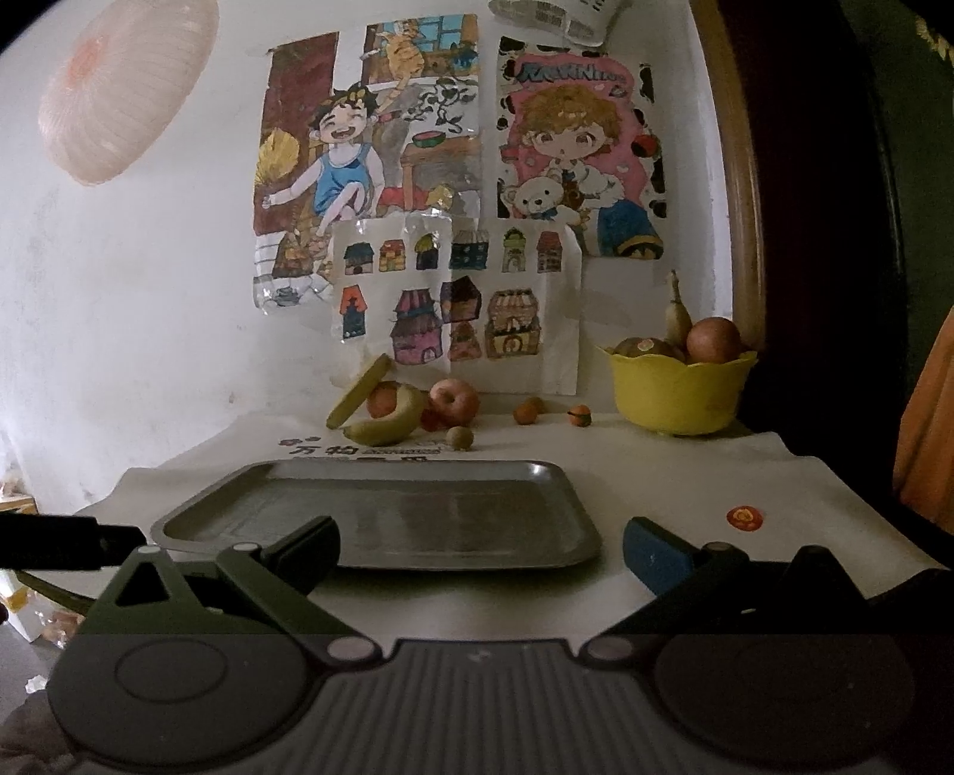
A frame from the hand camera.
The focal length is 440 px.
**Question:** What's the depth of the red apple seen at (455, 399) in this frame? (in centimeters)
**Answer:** 57

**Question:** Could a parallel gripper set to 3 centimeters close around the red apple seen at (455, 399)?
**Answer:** no

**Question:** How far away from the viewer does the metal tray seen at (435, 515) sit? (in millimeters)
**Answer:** 328

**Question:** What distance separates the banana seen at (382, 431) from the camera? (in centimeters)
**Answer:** 51

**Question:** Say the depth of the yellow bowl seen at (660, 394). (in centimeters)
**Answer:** 47

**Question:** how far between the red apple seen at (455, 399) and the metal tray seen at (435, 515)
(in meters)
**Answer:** 0.26

